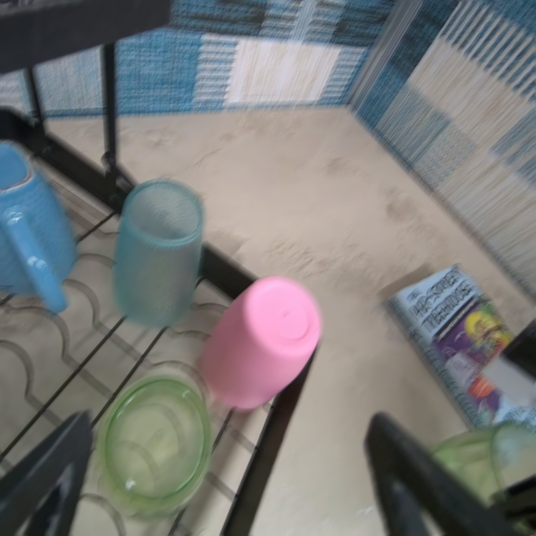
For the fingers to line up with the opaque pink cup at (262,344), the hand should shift 2.1 centimetres right.
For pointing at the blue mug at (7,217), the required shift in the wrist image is up.
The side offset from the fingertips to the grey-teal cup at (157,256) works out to 5.0 centimetres left.
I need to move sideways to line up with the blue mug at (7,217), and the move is 15.2 centimetres left.
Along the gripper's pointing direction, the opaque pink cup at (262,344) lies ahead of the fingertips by 9.0 centimetres.
